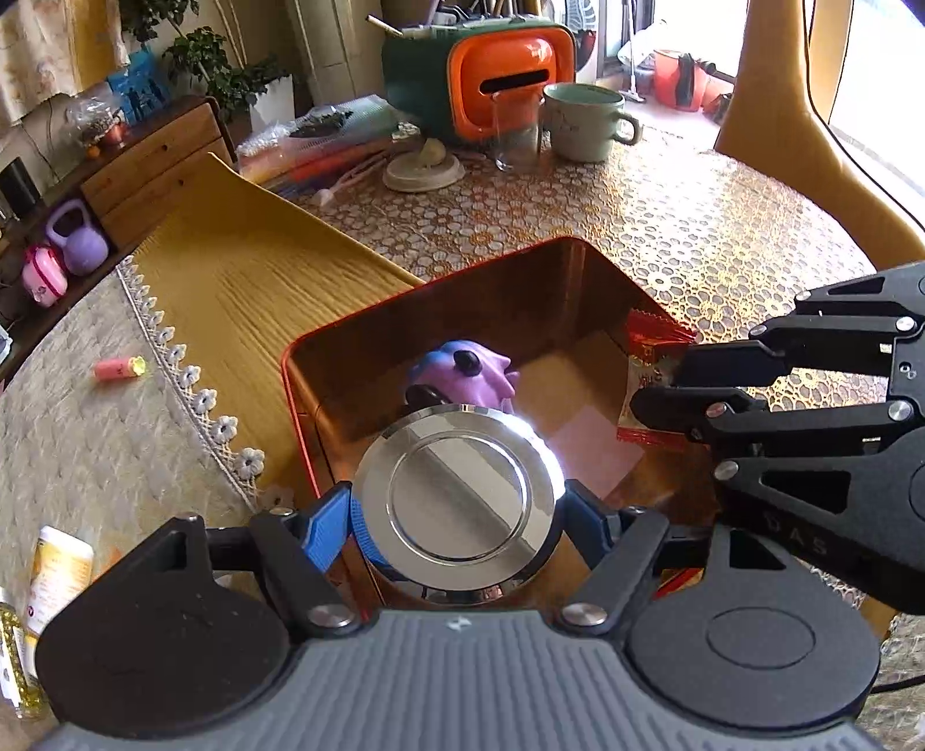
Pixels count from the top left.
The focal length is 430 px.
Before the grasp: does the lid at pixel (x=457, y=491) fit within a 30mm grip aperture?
nope
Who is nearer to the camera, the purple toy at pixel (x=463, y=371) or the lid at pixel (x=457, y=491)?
the lid
